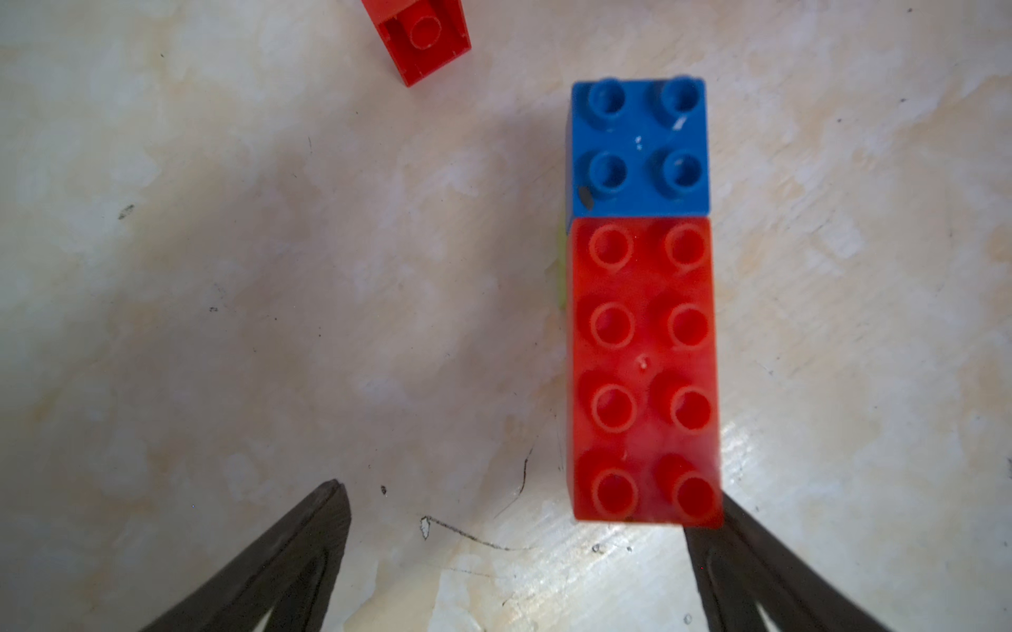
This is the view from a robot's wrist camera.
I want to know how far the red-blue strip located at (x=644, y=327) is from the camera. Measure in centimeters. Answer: 7.8
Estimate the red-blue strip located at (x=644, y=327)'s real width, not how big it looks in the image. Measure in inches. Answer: 1.2
